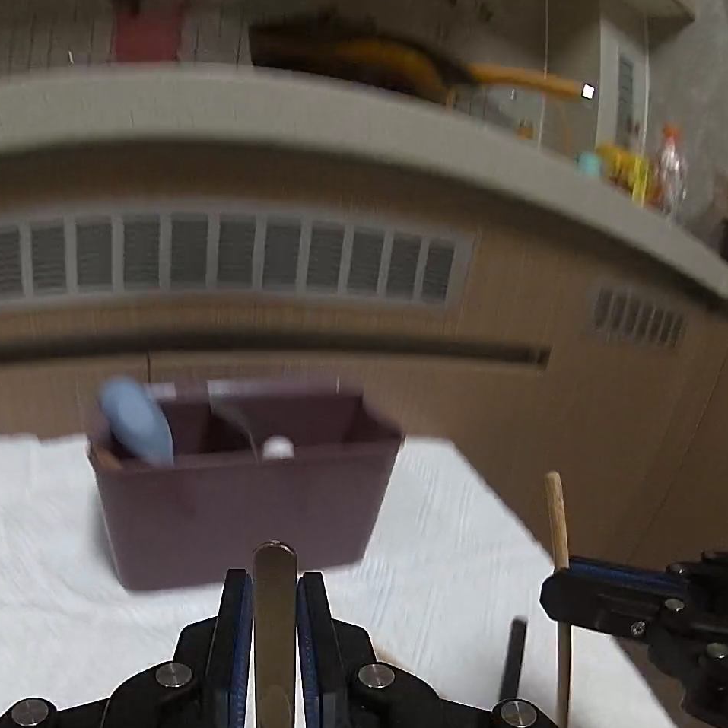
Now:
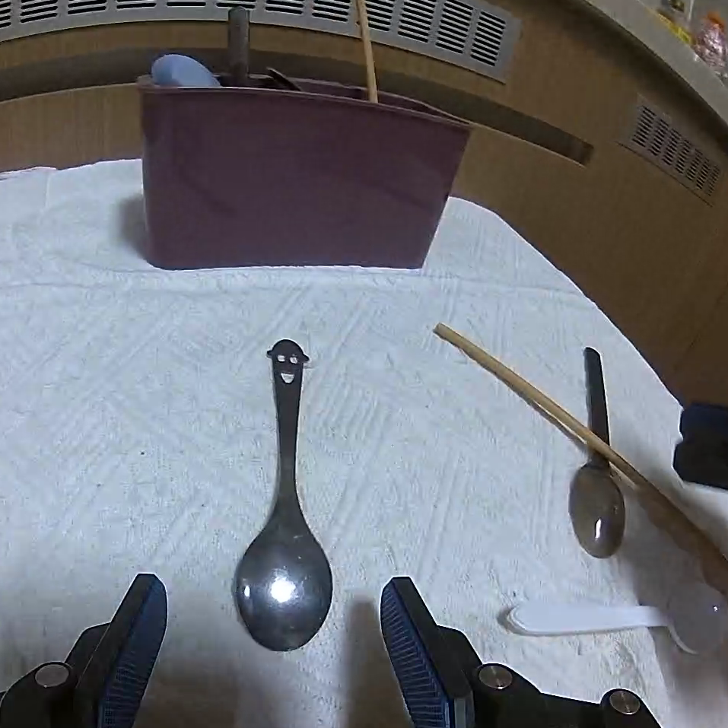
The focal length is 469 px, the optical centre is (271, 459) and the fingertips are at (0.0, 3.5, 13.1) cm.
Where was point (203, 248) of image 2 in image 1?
[163, 567]
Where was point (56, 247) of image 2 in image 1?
[42, 552]
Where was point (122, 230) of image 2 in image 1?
[97, 536]
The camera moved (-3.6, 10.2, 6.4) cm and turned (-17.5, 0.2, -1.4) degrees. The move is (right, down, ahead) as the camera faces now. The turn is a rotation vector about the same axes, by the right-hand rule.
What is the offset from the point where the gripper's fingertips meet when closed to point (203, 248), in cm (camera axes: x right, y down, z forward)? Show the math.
Match in image 1: (163, 567)
Lens distortion: too large to triangulate
Depth: about 23.8 cm
Right of the camera: about -3.8 cm
Down from the camera: about -11.7 cm
From the fingertips = (right, down, depth) - fingertips = (-3.8, -11.7, 23.8) - (0.0, 3.5, 13.1) = (-3.8, -15.2, 10.7) cm
Would closing now pinch that exact spot? no
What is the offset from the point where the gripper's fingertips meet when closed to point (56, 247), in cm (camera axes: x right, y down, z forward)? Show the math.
Match in image 1: (42, 552)
Lens distortion: too large to triangulate
Depth: about 25.0 cm
Right of the camera: about -13.5 cm
Down from the camera: about -13.3 cm
From the fingertips = (right, down, depth) - fingertips = (-13.5, -13.3, 25.0) - (0.0, 3.5, 13.1) = (-13.5, -16.8, 11.9) cm
Would closing now pinch that exact spot? no
